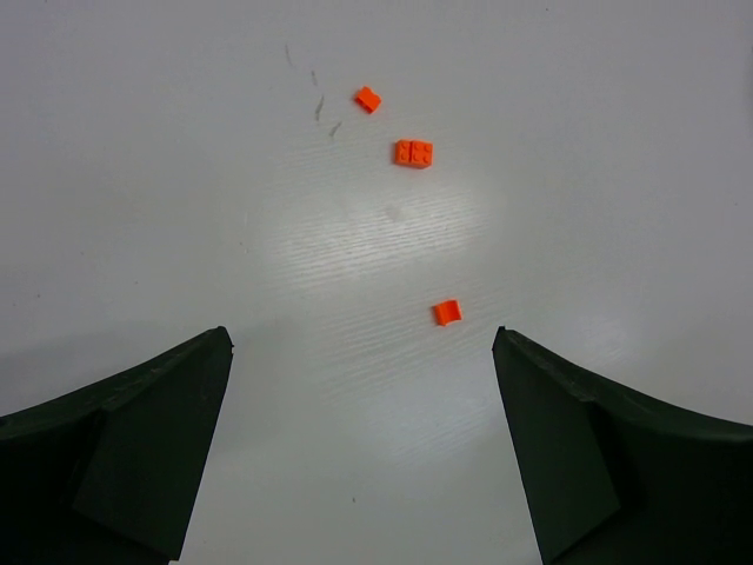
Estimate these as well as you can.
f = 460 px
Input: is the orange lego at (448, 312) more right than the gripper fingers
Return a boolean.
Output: true
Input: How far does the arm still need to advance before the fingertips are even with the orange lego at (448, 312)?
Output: 123 mm
